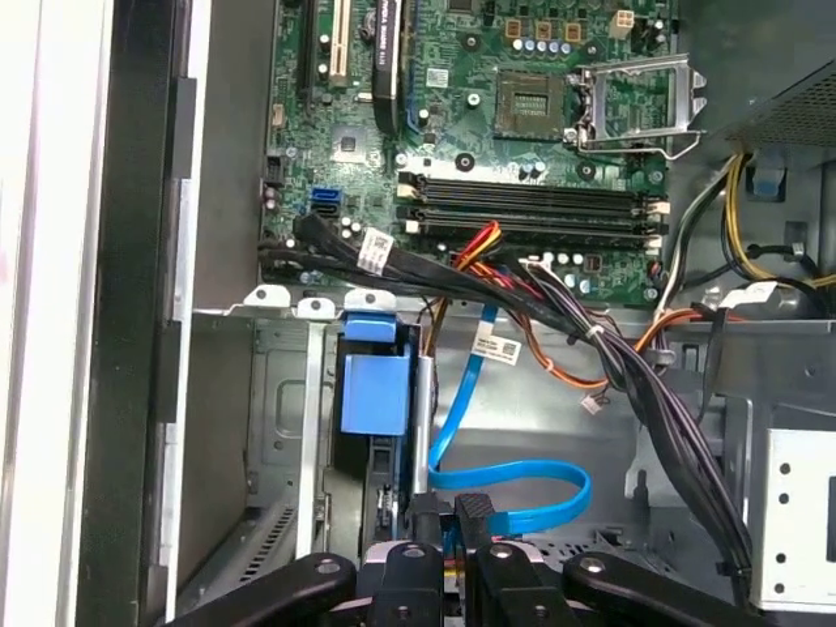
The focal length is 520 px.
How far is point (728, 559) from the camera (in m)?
0.200
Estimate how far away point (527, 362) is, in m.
0.331
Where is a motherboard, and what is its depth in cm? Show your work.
Position in the image: (431, 118)
Edge pixels: (269, 128), (664, 154)
Span in pixels = sqrt((664 - 269)**2 + (154 - 128)**2) = 396 px
Actual span ~ 24.1 cm
Distance from the camera = focal length * actual span / span in pixels = 520 * 24.1 / 396 = 31.6 cm
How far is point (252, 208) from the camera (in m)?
0.288
